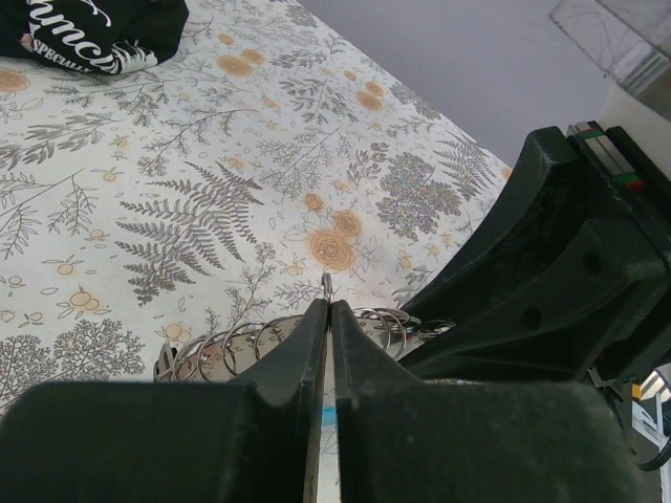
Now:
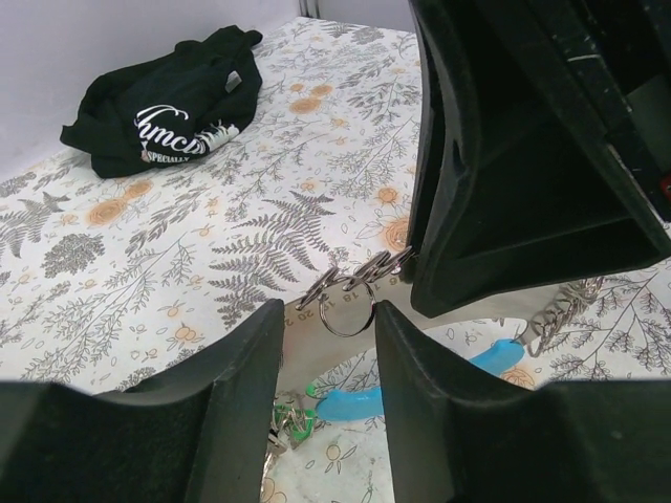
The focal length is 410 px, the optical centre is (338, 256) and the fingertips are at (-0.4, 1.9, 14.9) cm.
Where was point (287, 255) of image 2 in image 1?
[212, 235]
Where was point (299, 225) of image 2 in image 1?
[226, 206]
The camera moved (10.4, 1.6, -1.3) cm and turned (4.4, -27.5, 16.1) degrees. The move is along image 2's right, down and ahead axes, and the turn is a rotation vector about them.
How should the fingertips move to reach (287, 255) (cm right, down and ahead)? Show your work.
Same point in image 1: (212, 235)
Lens distortion: small
Without the rotation = (212, 235) rotated by (-4.4, 27.5, -16.1) degrees = (414, 274)
Parallax in x = 414 - 287 = 127 px
Pixels from centre = 414 - 338 = 76 px
Depth = (focal length · move right - pixels from centre · move ahead) / parallax = (410 · 10.4 - 76 · (-1.3)) / 127 = (4264 - (-98.8)) / 127 = 4362.8 / 127 = 34.4 cm
Right of the camera = (x - centre x) · depth / focal length = (287 - 338) · 34.4 / 410 = -4.3 cm
Down from the camera = (y - centre y) · depth / focal length = (255 - 256) · 34.4 / 410 = -0.1 cm
From the fingertips = (right, down, depth) - fingertips = (-4.3, -0.1, 34.4) - (-0.4, 1.9, 14.9) = (-3.9, -2.0, 19.5) cm
Between the fingers? no
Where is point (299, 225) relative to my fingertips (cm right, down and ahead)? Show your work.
Same point in image 1: (226, 206)
Lens distortion: small
Without the rotation = (226, 206) rotated by (-4.4, 27.5, -16.1) degrees = (419, 243)
Parallax in x = 419 - 299 = 120 px
Pixels from centre = 419 - 338 = 81 px
Depth = (focal length · move right - pixels from centre · move ahead) / parallax = (410 · 10.4 - 81 · (-1.3)) / 120 = (4264 - (-105.3)) / 120 = 4369.3 / 120 = 36.4 cm
Right of the camera = (x - centre x) · depth / focal length = (299 - 338) · 36.4 / 410 = -3.5 cm
Down from the camera = (y - centre y) · depth / focal length = (225 - 256) · 36.4 / 410 = -2.8 cm
From the fingertips = (right, down, depth) - fingertips = (-3.5, -2.8, 36.4) - (-0.4, 1.9, 14.9) = (-3.1, -4.7, 21.5) cm
Between the fingers? no
